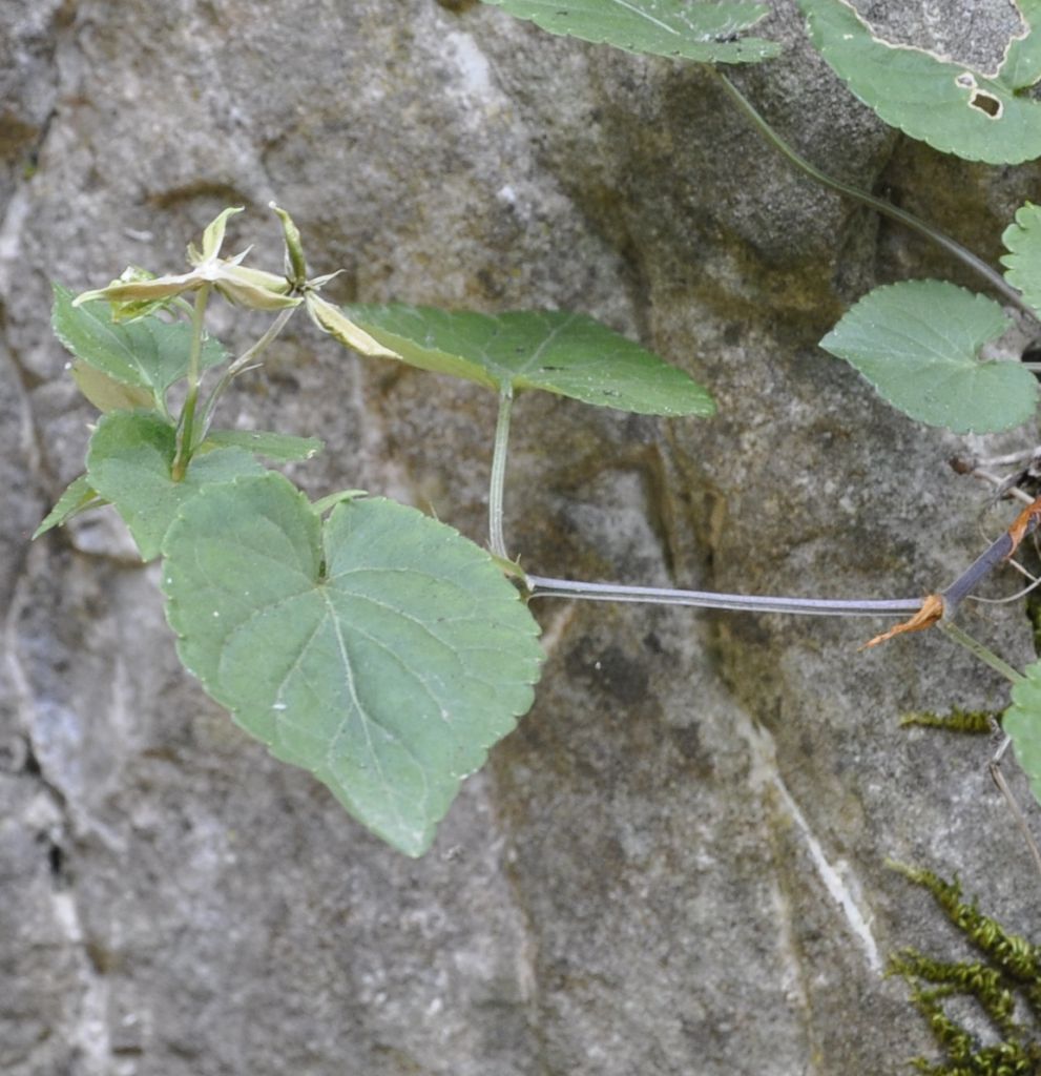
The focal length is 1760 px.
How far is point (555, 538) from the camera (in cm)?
23.1
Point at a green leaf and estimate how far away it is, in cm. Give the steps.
Pixel: (353, 644)
Edges: (182, 512), (488, 745)
Span in the image = √((488 − 182)² + (745 − 512)²) = 385 px
True span ≈ 3.6 cm
Distance = focal length × true span / span in the image = 1760 × 3.6 / 385 = 16.5 cm
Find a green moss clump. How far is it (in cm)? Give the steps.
Pixel: (954, 721)
Edges: (900, 720), (996, 721)
Span in the image = √((996 − 900)² + (721 − 720)²) = 96 px
True span ≈ 1.1 cm
Distance = focal length × true span / span in the image = 1760 × 1.1 / 96 = 20.2 cm
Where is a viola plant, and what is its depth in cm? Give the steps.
Pixel: (337, 567)
Edges: (139, 271), (483, 761)
Span in the image = √((483 − 139)² + (761 − 271)²) = 599 px
True span ≈ 5.8 cm
Distance = focal length × true span / span in the image = 1760 × 5.8 / 599 = 17.0 cm
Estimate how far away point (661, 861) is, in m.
0.225
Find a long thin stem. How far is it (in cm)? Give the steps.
Pixel: (716, 600)
Edges: (529, 587), (916, 611)
Span in the image = √((916 − 529)² + (611 − 587)²) = 388 px
True span ≈ 4.0 cm
Distance = focal length × true span / span in the image = 1760 × 4.0 / 388 = 18.1 cm
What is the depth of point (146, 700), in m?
0.253
